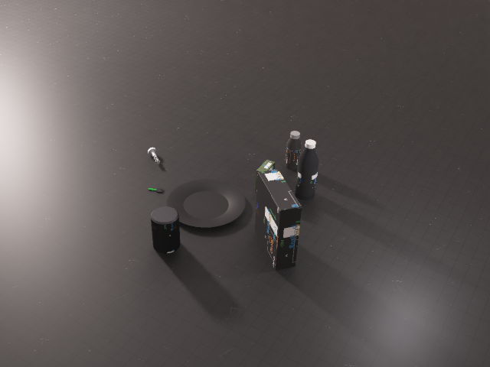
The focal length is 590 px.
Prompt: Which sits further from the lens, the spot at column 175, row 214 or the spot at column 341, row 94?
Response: The spot at column 341, row 94

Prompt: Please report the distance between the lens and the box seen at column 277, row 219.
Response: 4.8 feet

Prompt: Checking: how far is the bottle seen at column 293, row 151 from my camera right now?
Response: 6.2 feet

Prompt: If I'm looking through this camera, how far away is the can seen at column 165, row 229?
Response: 5.0 feet

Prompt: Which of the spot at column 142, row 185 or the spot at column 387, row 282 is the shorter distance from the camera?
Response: The spot at column 387, row 282

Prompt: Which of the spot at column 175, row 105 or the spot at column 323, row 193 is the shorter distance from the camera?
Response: The spot at column 323, row 193

